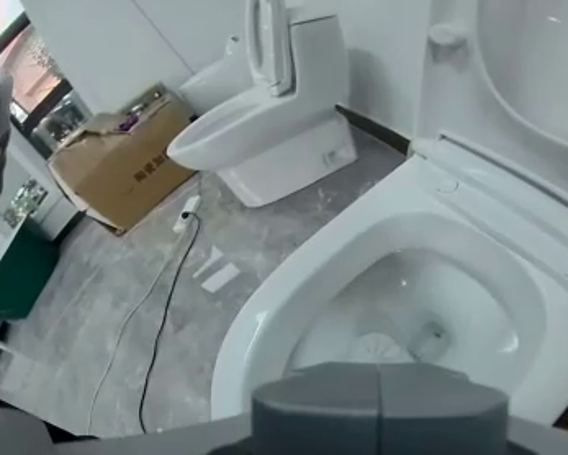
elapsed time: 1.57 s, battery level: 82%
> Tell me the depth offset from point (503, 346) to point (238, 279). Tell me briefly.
Roughly 0.746 meters farther from the camera.
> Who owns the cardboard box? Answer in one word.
Unknown
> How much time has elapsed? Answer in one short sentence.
The elapsed time is 1.57 s.
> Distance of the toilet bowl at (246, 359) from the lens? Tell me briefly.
0.275 meters.
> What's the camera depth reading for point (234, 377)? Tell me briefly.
Looks like 0.265 meters.
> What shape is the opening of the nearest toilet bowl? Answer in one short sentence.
It is a rounded oval.
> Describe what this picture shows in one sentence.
Two white toilets stand on a grey floor, with a cardboard box, a power strip and cables nearby, and a dark grey gripper at the bottom edge.
